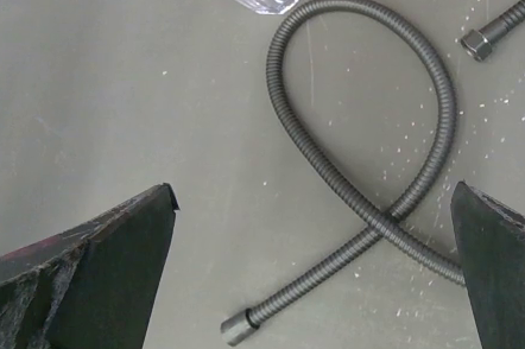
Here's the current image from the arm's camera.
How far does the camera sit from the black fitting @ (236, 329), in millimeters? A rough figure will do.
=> The camera is 377 millimeters from the black fitting @ (236, 329).
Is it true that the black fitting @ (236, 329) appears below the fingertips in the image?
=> Yes.
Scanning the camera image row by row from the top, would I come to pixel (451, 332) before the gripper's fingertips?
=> No.
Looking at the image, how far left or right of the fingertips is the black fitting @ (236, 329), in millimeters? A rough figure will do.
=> From here, 68 millimeters to the left.
